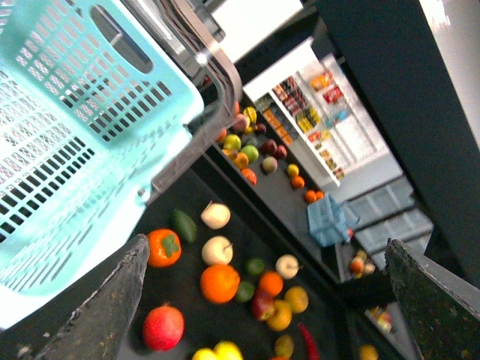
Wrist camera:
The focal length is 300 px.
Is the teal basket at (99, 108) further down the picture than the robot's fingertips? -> Nope.
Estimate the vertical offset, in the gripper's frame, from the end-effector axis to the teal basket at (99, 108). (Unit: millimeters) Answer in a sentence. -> For the arm to point straight at the teal basket at (99, 108), its up/down shift in gripper coordinates is 61 millimeters down.
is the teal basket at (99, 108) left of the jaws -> yep
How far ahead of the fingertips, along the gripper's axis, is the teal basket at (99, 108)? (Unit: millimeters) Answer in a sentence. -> The forward distance from the fingertips along the tool axis to the teal basket at (99, 108) is 383 millimeters.
